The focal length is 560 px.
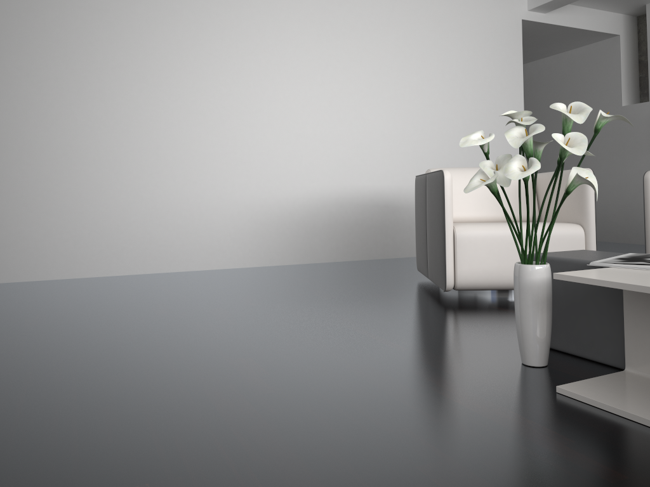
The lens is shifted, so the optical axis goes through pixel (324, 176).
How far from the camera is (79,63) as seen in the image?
12.5 feet

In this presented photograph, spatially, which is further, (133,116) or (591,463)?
(133,116)

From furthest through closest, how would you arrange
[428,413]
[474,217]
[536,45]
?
[536,45] > [474,217] > [428,413]

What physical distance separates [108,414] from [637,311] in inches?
56.7

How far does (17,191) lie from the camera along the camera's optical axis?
11.9 feet

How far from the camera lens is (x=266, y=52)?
4.39 meters

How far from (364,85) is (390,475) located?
12.9 ft

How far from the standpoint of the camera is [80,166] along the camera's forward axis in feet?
12.5

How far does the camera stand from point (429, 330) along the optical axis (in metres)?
2.18

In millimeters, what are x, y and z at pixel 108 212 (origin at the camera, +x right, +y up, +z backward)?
(-1493, -246, -3862)

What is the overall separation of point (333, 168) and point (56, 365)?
120 inches

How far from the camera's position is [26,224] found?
12.0 ft

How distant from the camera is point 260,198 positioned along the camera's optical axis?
432 centimetres

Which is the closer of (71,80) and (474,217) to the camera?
(474,217)

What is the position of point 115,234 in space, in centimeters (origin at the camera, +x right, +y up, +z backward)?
(-145, -41, -387)

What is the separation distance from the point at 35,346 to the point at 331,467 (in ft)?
4.60

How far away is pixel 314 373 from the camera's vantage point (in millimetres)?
1662

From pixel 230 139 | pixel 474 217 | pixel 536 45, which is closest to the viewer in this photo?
pixel 474 217

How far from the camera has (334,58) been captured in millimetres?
4634

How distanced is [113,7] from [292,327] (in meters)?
2.80

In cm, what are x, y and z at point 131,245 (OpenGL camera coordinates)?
(-135, -48, -392)

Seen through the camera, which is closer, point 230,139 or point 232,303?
point 232,303

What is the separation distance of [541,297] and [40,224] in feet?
10.6
